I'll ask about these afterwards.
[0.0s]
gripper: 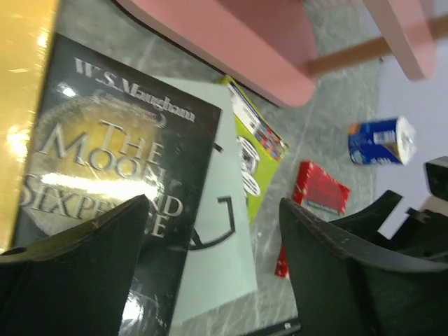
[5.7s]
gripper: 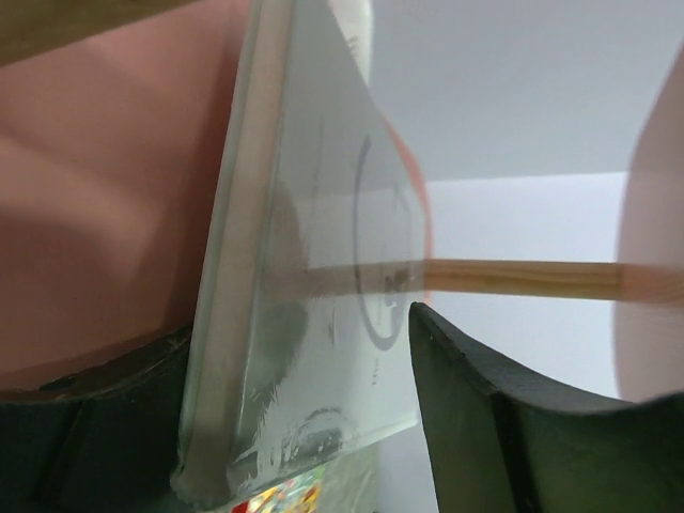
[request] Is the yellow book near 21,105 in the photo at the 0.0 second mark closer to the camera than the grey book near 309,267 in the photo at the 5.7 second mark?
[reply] no
